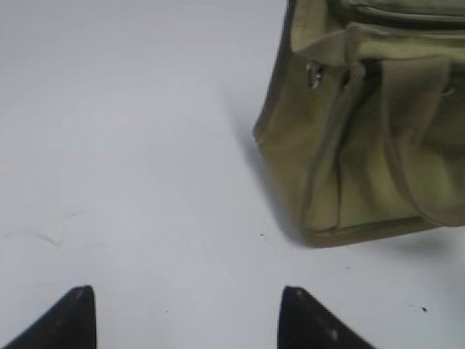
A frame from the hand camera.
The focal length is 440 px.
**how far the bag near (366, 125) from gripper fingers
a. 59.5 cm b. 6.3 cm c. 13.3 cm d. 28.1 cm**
d

